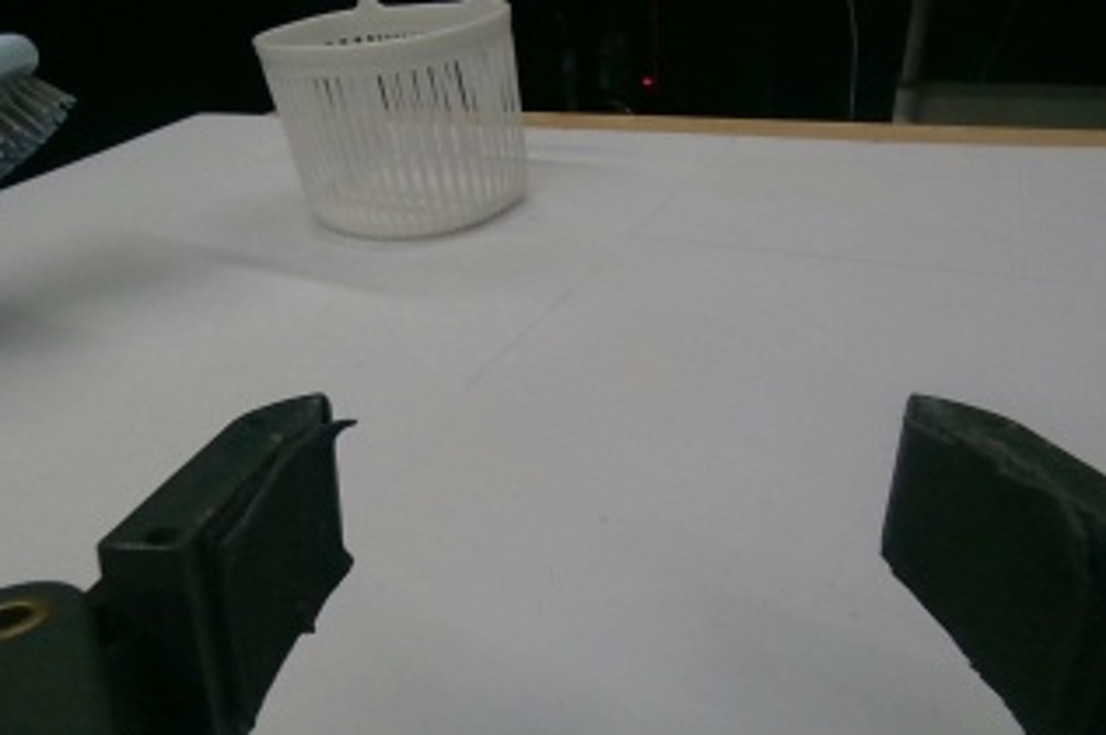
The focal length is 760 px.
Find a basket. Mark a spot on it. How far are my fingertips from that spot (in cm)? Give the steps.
Where the fingertips would meet: pixel (611, 478), depth ≈ 11.2 cm
Basket: pixel (390, 78), depth ≈ 33.3 cm
Forward = object depth - fingertip depth = 33.3 - 11.2 = 22.1 cm
Right of the fingertips ≈ -7.9 cm
Down from the fingertips ≈ -15.9 cm
Total distance = √(forward² + right² + down²) = √(22.1² + (-7.9)² + (-15.9)²) = 28.3 cm
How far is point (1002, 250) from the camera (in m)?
0.304
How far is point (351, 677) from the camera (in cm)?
17.8
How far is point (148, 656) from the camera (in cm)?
6.8
